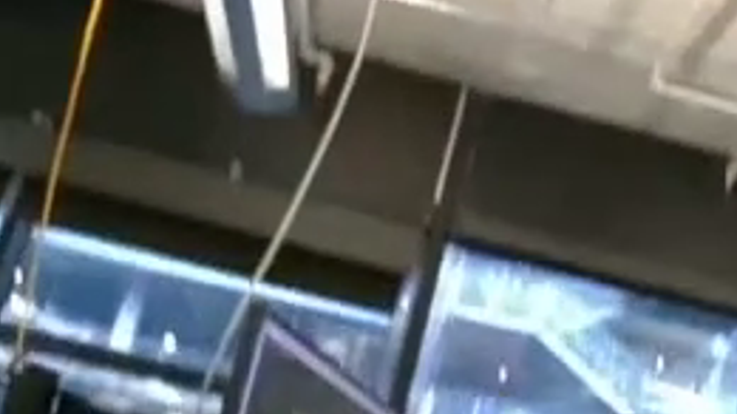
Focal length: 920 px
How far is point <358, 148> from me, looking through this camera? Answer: 3315 millimetres.
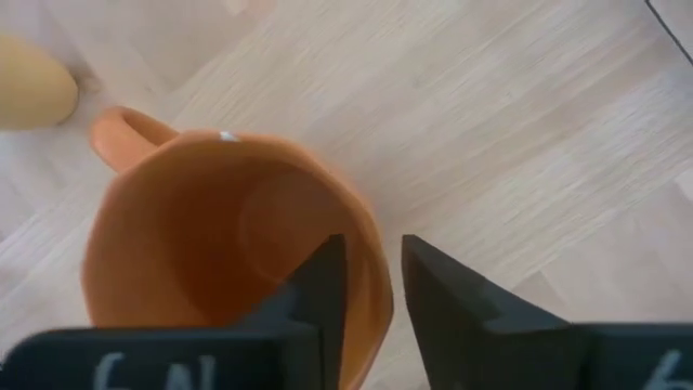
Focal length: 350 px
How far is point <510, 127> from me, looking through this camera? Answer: 179 millimetres.
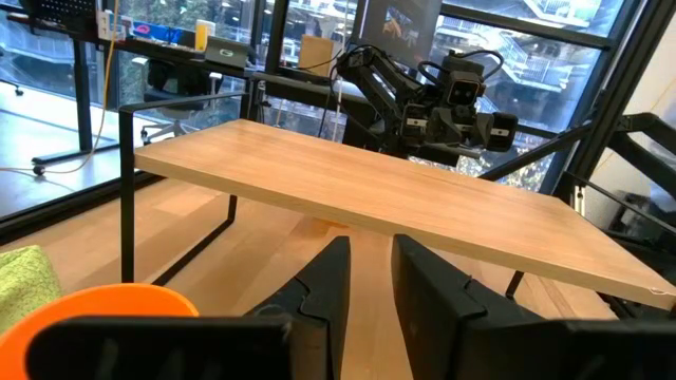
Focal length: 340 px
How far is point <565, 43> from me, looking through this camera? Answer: 2866 millimetres.
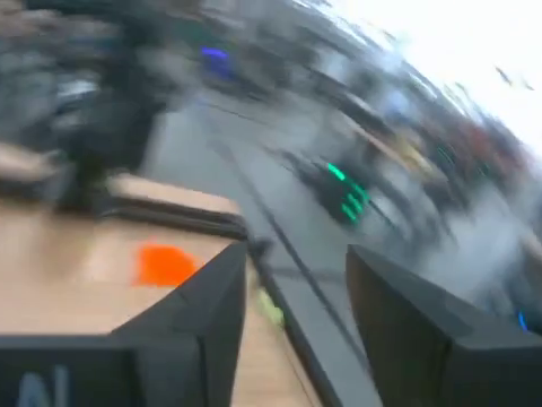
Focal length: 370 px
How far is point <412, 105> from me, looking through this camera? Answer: 3380 millimetres.
